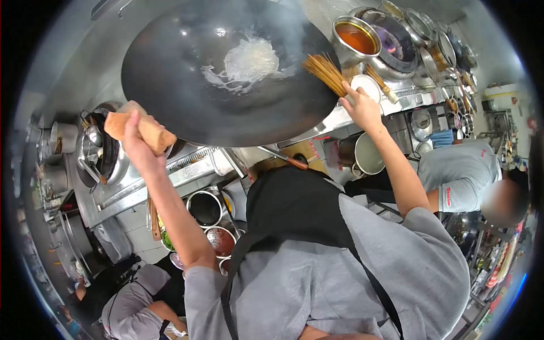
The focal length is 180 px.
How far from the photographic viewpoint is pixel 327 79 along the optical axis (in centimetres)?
46.3

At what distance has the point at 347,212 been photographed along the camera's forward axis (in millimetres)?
279

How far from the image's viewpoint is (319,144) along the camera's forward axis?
1538 millimetres

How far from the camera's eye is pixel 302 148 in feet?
4.990

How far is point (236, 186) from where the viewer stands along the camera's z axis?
1.312 metres

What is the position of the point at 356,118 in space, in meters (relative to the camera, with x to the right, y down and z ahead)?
(0.207, -0.143, 0.403)

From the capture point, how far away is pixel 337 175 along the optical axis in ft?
5.106

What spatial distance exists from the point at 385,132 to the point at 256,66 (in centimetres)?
54.6

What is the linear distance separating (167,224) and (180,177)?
523 mm

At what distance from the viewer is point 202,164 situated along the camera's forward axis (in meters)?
0.754

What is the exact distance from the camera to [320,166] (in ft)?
5.010

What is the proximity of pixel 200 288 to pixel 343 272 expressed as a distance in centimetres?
25.0

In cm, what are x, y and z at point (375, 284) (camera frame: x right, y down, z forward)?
(10.4, 11.6, 13.4)

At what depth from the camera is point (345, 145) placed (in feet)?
3.451

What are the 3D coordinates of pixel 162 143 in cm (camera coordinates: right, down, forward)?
(-19.4, -5.2, 24.9)
